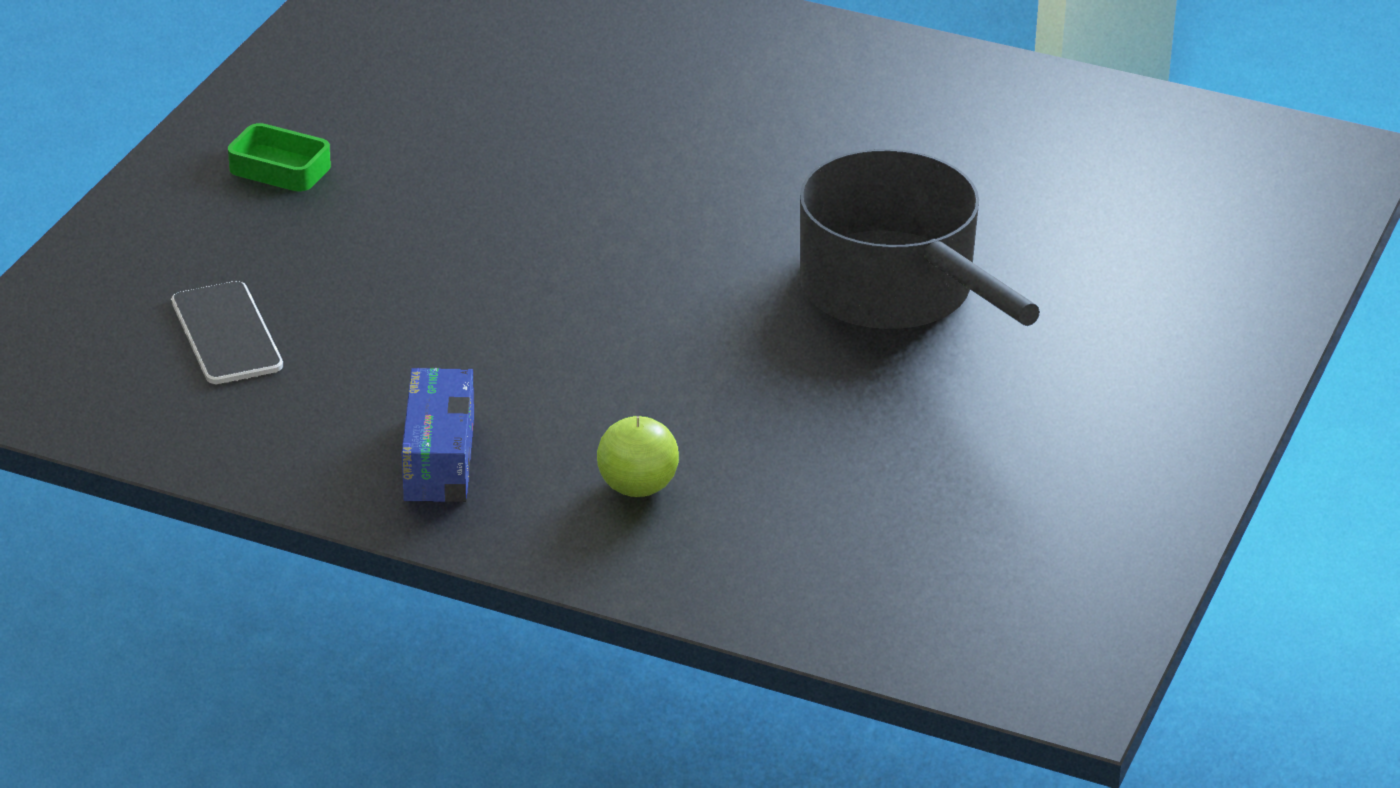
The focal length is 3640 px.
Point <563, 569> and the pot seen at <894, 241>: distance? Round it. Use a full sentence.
The estimated distance from the pot seen at <894, 241> to point <563, 569> is 2 feet.
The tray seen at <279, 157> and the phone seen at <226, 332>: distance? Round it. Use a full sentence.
The estimated distance from the phone seen at <226, 332> to the tray seen at <279, 157> is 1 foot.
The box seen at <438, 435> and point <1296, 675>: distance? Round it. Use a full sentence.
The estimated distance from point <1296, 675> to the box seen at <438, 435> is 4 feet.
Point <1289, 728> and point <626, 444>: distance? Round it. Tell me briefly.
The estimated distance from point <626, 444> to point <1289, 728> is 4 feet.
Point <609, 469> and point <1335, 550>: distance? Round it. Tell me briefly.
The estimated distance from point <1335, 550> to point <609, 469> is 4 feet.
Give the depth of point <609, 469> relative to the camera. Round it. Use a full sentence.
Seen from the camera, point <609, 469> lies at a depth of 10 feet.
